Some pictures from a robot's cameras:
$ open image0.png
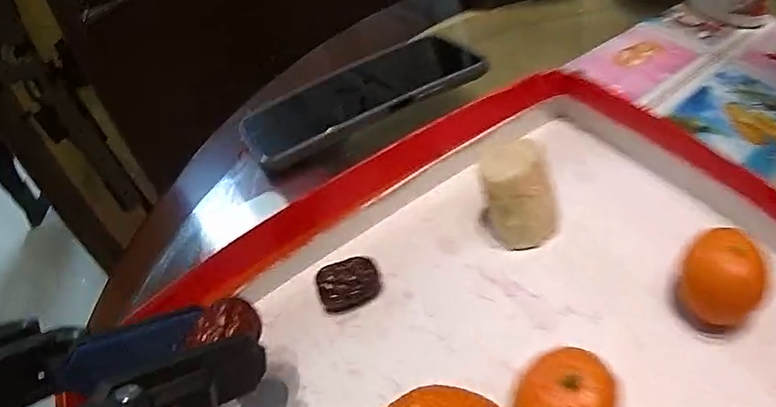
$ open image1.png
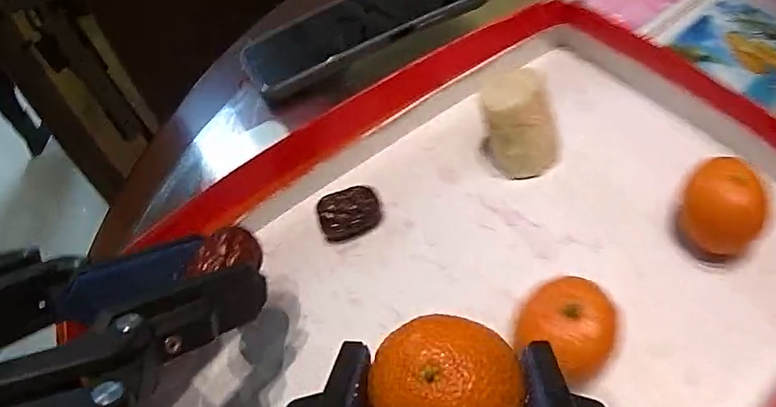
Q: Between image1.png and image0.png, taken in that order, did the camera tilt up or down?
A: up
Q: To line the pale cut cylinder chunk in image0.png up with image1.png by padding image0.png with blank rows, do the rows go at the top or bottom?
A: bottom
